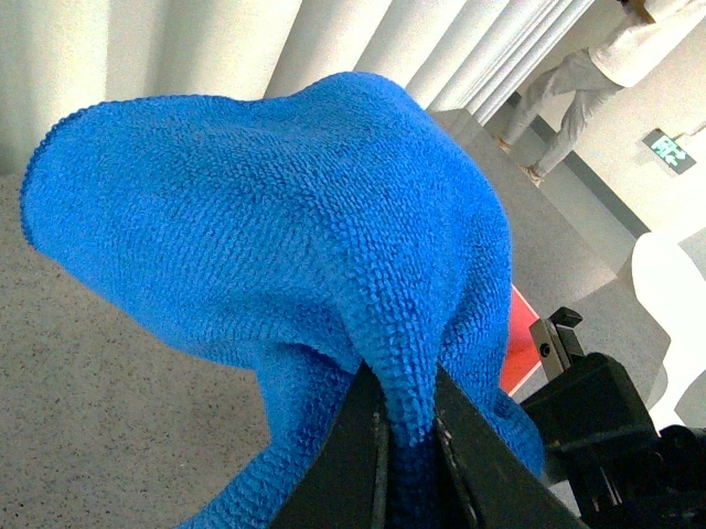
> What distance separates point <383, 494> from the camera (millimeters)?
Roughly 61 mm.
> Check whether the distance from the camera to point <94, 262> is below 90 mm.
nope
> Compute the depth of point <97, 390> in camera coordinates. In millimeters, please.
Depth: 361 mm.
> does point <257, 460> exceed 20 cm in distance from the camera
nope
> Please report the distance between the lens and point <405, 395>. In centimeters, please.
It's roughly 7.5 cm from the lens.
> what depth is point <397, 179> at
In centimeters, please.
Roughly 10.5 cm.
